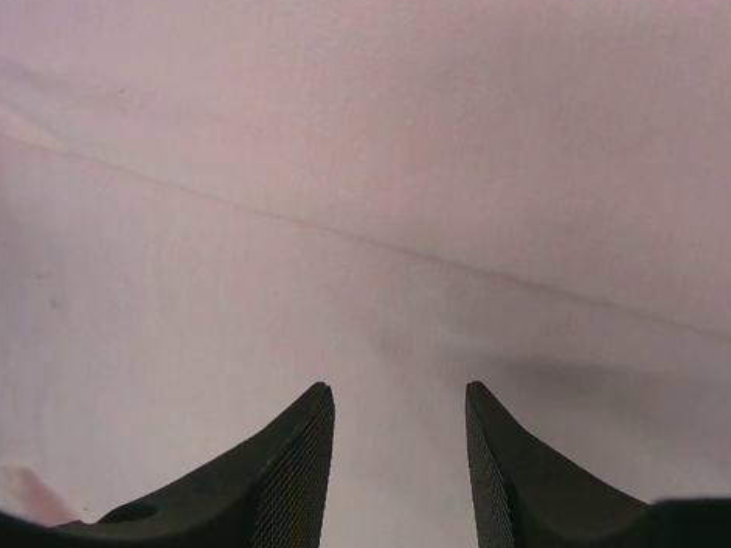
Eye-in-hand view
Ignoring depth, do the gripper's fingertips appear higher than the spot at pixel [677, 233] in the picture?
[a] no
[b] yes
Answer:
[a]
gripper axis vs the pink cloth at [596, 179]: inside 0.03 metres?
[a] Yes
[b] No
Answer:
[b]
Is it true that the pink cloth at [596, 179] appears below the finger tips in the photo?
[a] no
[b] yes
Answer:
[a]
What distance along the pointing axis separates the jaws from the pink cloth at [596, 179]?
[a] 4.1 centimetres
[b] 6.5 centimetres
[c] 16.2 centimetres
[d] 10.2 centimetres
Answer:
[a]
